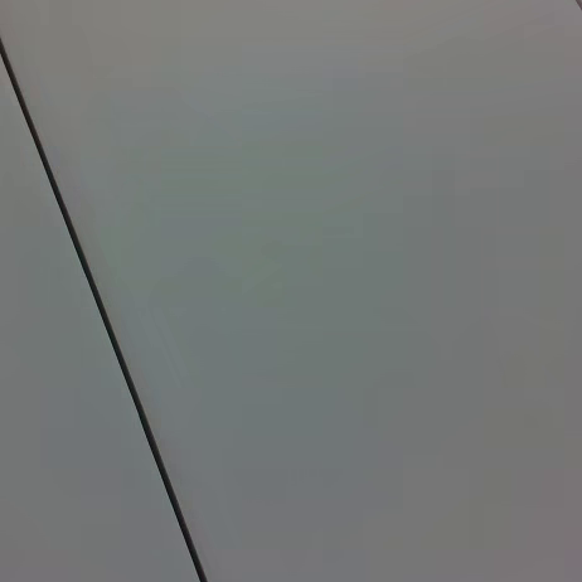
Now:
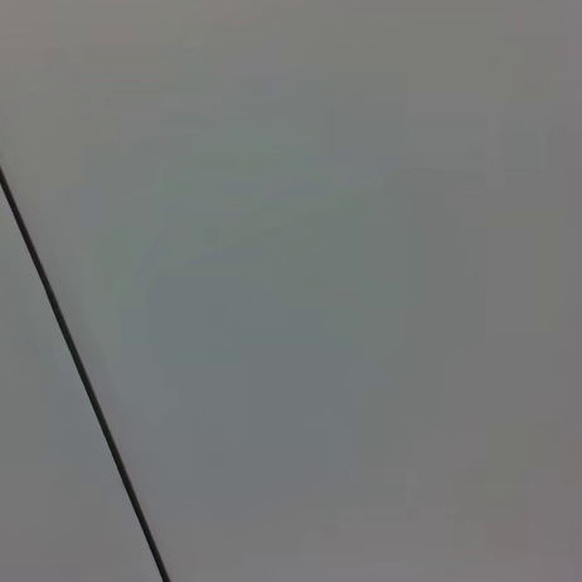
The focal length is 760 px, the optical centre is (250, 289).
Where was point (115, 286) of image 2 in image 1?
[200, 407]
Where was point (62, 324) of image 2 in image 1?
[152, 443]
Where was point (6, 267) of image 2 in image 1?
[104, 390]
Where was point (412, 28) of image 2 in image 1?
[472, 162]
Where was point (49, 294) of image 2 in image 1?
[141, 414]
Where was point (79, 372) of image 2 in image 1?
[167, 488]
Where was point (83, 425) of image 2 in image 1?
[171, 540]
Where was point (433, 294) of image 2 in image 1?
[503, 413]
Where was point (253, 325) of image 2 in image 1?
[329, 444]
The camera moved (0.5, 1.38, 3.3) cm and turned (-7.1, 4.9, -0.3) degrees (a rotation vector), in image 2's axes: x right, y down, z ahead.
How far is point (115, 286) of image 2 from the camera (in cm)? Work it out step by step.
Match in image 1: (200, 407)
Lens distortion: small
With the camera's turn undone = (200, 407) rotated by (7.1, -4.9, 0.3) degrees = (135, 312)
Disparity in y = 312 - 286 = 26 px
Pixels from centre = 312 - 289 = 23 px
Depth = (focal length * move down - pixels from centre * move ahead) / disparity = (760 * 1.38 - 23 * 3.3) / 26 = (1048.8 - 75.9) / 26 = 972.9 / 26 = 37.4 cm
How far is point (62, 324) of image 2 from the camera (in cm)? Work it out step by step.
Match in image 1: (152, 443)
Lens distortion: small
With the camera's turn undone = (152, 443) rotated by (7.1, -4.9, 0.3) degrees = (87, 348)
Disparity in x = 87 - 62 = 25 px
Pixels from centre = 87 - 250 = -163 px
Depth = (focal length * move right - pixels from centre * move ahead) / disparity = (760 * 0.5 - (-163) * 3.3) / 25 = (380 - (-537.9)) / 25 = 917.9 / 25 = 36.7 cm
